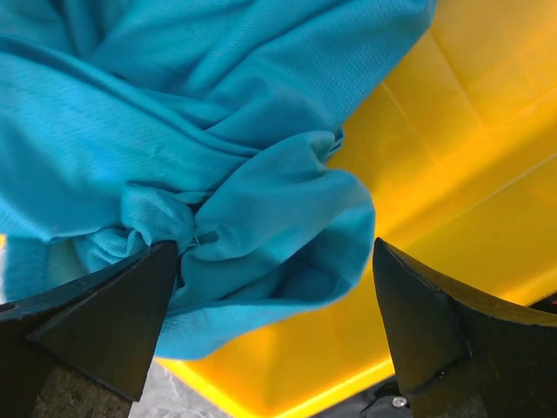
Q1. Estimate how far the cloth at (180, 121) sits to the left or right of the gripper tips. In inches, please. Return JSON. Count right as positive.
A1. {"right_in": -1.4}

Q2. How far is the cloth at (180, 121) in front of your fingers, counting only the direction they point in inches? Return JSON.
A2. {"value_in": 1.1}

